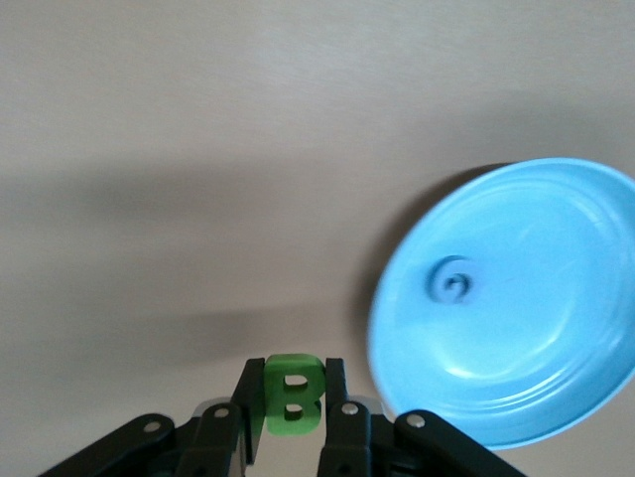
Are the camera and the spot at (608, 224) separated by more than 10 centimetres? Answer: Yes.
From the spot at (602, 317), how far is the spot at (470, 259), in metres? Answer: ~0.113 metres.
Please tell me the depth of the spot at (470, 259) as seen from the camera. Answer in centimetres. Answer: ~23.6 centimetres.
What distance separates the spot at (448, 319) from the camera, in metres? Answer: ~0.249 metres.
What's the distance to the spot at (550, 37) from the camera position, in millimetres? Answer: ~211 millimetres.
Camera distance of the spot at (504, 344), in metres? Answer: ~0.261 metres.
